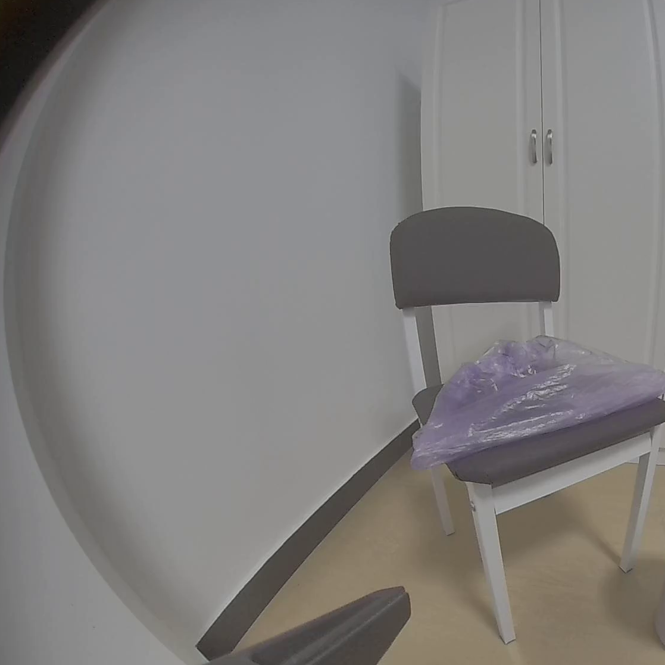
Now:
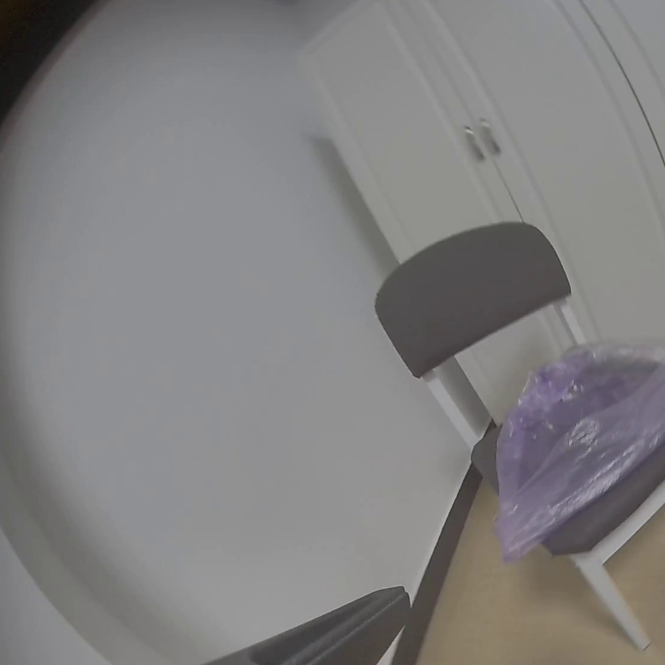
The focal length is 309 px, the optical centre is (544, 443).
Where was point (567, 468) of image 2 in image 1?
[498, 408]
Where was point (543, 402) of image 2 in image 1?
[497, 370]
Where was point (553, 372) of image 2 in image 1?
[516, 350]
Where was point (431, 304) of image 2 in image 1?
[438, 252]
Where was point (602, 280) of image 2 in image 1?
[588, 305]
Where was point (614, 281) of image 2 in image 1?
[597, 311]
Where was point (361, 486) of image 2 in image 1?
[296, 396]
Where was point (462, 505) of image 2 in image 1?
[380, 462]
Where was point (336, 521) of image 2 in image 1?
[259, 416]
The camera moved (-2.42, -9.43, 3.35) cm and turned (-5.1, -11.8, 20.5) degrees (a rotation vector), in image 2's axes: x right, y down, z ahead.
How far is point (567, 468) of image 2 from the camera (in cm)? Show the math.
Same point in image 1: (498, 408)
Lens distortion: small
With the camera's turn undone = (498, 408) rotated by (5.1, 11.8, -20.5) degrees = (546, 388)
Parallax in y = 388 - 468 = -80 px
Pixels from centre = 388 - 443 = -55 px
Depth = (focal length · move down - pixels from centre · move ahead) / parallax = (309 · (-9.43) - (-55) · 3.35) / (-80) = (-2913.87 - (-184.25)) / (-80) = -2729.62 / (-80) = 34.1 cm
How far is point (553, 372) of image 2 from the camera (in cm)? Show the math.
Same point in image 1: (516, 350)
Lens distortion: small
With the camera's turn undone = (516, 350) rotated by (5.1, 11.8, -20.5) degrees = (542, 325)
Parallax in y = 325 - 372 = -47 px
Pixels from centre = 325 - 443 = -118 px
Depth = (focal length · move down - pixels from centre · move ahead) / parallax = (309 · (-9.43) - (-118) · 3.35) / (-47) = (-2913.87 - (-395.3)) / (-47) = -2518.57 / (-47) = 53.6 cm
